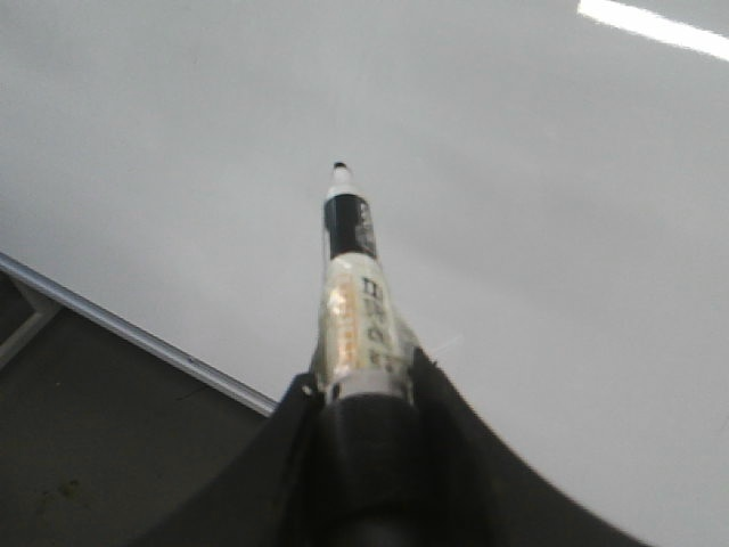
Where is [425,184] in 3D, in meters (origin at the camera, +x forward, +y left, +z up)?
(0.348, -0.040, 0.047)

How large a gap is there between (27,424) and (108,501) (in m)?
0.245

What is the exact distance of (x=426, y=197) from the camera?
1.148ft

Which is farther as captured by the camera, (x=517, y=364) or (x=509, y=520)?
(x=517, y=364)

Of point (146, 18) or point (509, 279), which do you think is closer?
point (509, 279)

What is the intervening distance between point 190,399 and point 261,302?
2.771ft

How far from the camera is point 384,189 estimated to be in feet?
1.178

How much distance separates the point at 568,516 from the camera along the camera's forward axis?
0.066m

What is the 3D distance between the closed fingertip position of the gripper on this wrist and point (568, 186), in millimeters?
241

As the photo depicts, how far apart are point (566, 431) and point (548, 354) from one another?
0.054m

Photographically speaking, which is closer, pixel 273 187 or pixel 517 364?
pixel 517 364

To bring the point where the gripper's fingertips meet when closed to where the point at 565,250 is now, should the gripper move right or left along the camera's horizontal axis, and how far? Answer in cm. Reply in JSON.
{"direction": "right", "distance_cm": 11.6}

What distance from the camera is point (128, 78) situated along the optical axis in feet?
1.330

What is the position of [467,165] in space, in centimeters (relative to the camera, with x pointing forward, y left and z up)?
(33.4, -6.3, 5.6)

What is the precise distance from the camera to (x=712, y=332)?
31.2cm

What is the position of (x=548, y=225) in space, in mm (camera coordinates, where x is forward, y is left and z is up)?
(327, -109, 21)

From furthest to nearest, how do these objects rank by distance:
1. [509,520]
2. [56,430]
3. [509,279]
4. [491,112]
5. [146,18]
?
[56,430] → [146,18] → [509,279] → [491,112] → [509,520]

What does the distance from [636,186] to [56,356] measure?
1.246m

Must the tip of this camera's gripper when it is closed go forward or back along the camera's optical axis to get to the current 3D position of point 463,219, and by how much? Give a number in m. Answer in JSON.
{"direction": "forward", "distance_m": 0.229}

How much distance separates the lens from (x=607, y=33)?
287mm

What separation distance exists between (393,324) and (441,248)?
230 mm

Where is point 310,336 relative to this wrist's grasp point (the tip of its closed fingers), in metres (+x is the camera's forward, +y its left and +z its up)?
(0.302, 0.041, -0.025)

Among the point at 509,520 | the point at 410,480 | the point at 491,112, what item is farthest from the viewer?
the point at 491,112

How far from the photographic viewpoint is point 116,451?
110.6 centimetres

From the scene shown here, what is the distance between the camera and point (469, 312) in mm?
363

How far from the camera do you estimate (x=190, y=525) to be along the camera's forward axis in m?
0.065

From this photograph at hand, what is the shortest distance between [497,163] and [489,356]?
12.5 centimetres
